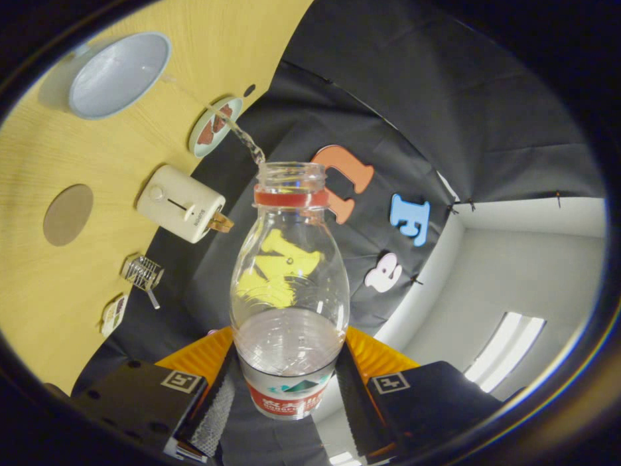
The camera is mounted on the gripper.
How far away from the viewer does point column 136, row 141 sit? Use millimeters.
215 millimeters
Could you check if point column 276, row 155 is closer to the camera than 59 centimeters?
no
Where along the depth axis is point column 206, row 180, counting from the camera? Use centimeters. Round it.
67 centimeters
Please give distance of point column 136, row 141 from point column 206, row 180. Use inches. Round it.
19 inches
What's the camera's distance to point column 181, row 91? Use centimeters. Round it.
22 centimeters
